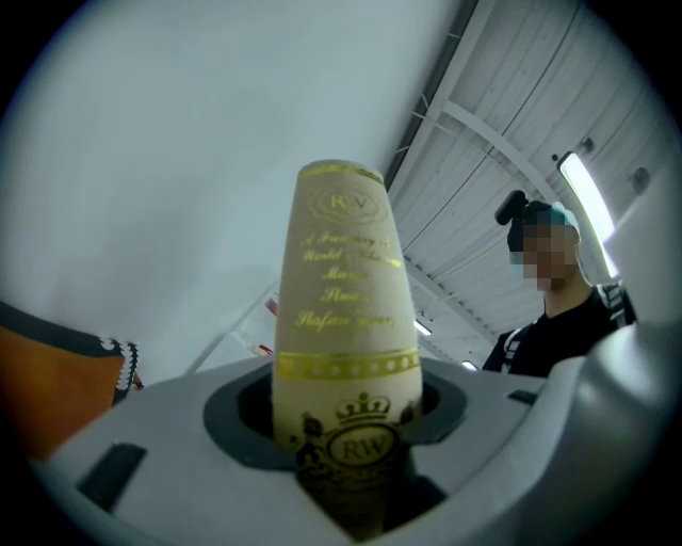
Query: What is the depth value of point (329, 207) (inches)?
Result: 3.1 inches.
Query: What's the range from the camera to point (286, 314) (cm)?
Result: Close to 6.6 centimeters.
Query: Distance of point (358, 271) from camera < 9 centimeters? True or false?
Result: True.
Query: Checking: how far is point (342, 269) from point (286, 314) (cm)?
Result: Somewhere around 3.1 centimeters.
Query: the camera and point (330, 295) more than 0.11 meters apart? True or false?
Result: False.
